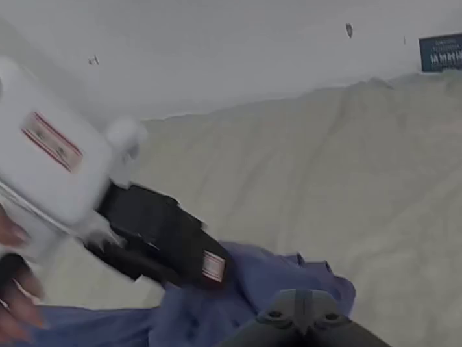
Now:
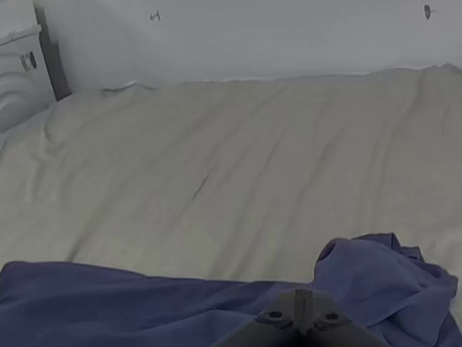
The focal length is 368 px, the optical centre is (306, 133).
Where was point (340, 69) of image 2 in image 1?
[272, 95]
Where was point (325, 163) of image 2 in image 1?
[248, 190]
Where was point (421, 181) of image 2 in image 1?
[334, 198]
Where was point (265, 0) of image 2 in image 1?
[194, 36]
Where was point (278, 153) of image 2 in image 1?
[207, 185]
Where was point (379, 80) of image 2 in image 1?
[306, 102]
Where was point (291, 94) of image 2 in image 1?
[222, 126]
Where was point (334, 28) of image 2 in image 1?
[261, 56]
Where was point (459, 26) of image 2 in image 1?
[380, 40]
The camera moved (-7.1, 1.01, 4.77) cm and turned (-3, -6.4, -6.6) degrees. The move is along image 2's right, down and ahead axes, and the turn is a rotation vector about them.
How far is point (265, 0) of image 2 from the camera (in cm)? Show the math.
In image 1: (194, 36)
Lens distortion: too large to triangulate
Depth by eye ≈ 116.4 cm
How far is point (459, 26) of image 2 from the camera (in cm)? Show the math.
In image 1: (380, 40)
Lens distortion: too large to triangulate
Depth by eye ≈ 105.4 cm
